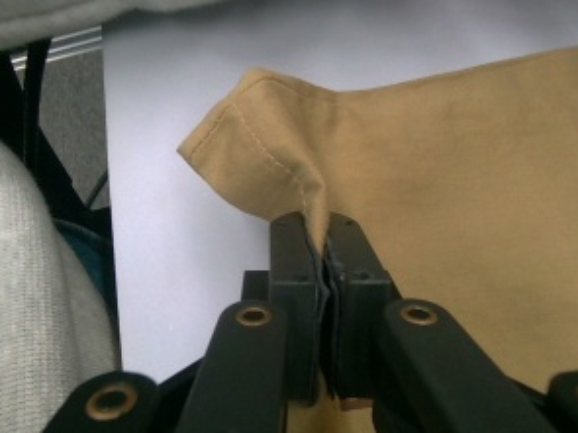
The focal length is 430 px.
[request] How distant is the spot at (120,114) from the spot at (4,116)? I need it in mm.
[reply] Roughly 188 millimeters in a straight line.
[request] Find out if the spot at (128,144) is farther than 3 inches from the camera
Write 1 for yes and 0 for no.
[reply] 1
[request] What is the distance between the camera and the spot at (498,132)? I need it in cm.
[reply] The camera is 16.5 centimeters from the spot at (498,132).
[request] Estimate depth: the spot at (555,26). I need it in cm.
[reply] The depth is 16.7 centimeters.
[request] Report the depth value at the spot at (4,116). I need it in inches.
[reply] The spot at (4,116) sits about 11.5 inches away.
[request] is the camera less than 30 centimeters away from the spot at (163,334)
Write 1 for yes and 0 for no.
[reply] 1
